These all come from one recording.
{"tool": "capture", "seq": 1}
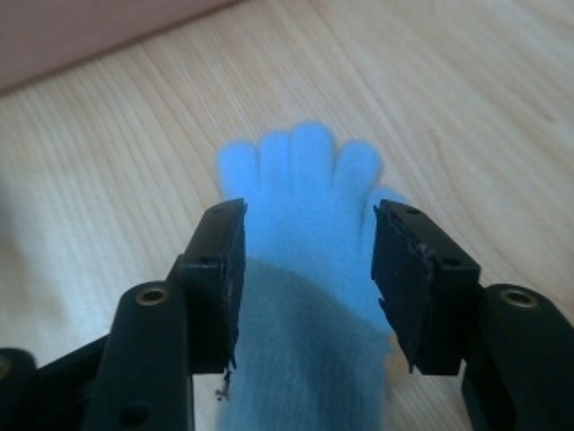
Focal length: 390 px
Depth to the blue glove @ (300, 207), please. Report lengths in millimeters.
167 mm
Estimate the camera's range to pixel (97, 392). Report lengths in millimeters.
50 mm
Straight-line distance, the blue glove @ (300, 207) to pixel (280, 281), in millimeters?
34 mm
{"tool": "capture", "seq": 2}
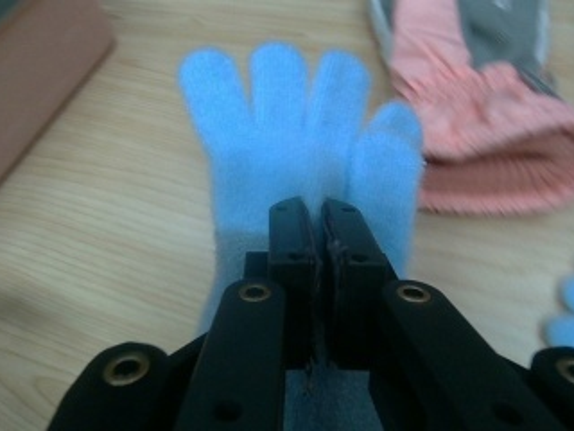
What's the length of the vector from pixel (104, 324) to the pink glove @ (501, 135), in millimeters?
209 mm
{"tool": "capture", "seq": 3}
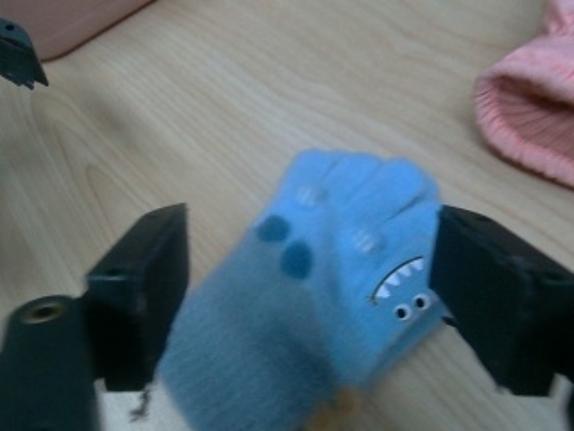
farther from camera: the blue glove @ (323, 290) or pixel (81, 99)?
pixel (81, 99)
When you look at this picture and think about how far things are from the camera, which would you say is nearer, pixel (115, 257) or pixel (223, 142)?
pixel (115, 257)
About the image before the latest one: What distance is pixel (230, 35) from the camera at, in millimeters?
314 mm
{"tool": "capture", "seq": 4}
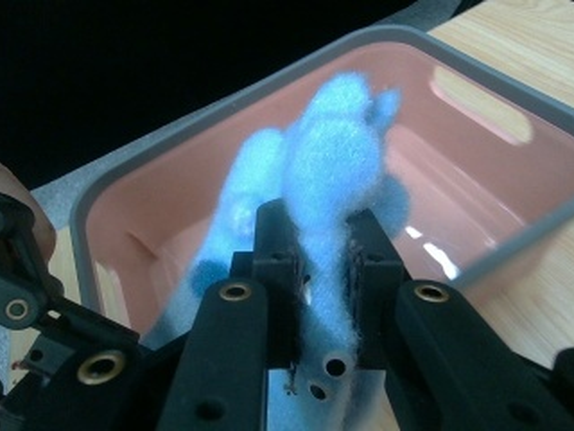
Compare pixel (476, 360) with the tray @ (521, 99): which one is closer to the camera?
pixel (476, 360)
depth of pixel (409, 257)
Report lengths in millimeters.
270 mm
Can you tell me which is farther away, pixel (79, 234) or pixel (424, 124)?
pixel (424, 124)
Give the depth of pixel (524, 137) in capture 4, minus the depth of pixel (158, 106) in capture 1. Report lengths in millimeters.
32 mm
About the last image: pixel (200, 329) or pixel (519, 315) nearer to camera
pixel (200, 329)
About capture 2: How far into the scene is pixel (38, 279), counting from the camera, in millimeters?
215 mm
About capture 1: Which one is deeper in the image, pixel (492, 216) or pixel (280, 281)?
pixel (492, 216)
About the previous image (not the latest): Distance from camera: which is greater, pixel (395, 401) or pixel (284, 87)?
pixel (284, 87)
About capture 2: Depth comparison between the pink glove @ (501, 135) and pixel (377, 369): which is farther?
the pink glove @ (501, 135)
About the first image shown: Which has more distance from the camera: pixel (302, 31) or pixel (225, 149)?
pixel (302, 31)
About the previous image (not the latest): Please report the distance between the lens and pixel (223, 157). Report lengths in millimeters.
206 mm
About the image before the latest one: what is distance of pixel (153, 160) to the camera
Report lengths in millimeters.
210 mm
